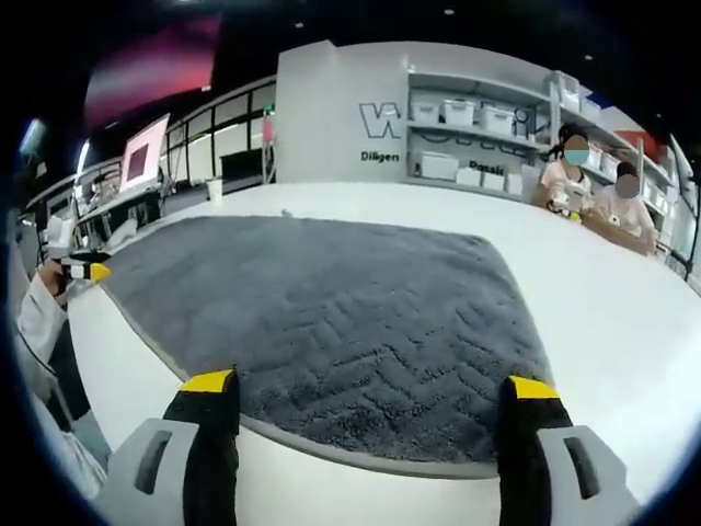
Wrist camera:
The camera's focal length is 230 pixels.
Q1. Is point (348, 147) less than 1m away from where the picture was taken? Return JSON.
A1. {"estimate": false}

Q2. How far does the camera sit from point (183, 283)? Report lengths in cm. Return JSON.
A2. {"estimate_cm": 19.7}

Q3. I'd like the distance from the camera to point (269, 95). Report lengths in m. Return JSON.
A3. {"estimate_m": 2.809}

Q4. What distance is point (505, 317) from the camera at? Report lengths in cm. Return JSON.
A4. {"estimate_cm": 15.7}

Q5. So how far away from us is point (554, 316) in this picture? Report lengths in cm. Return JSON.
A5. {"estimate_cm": 15.7}

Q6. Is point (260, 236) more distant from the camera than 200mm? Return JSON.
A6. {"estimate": true}

